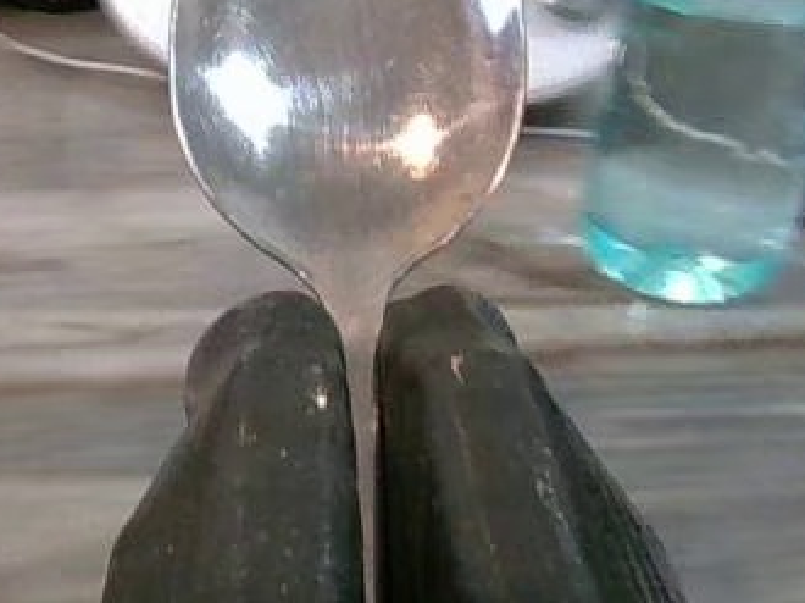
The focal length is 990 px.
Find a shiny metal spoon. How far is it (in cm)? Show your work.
Location: (347, 30)
Edges: (201, 183), (496, 183)
Apparent size = 496 - 201 = 295 px
True size ≈ 3.5 cm
Distance = focal length * true size / apparent size = 990 * 3.5 / 295 = 11.7 cm
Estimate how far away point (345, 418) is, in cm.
7.5
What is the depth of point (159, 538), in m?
0.07
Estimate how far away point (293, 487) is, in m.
0.07
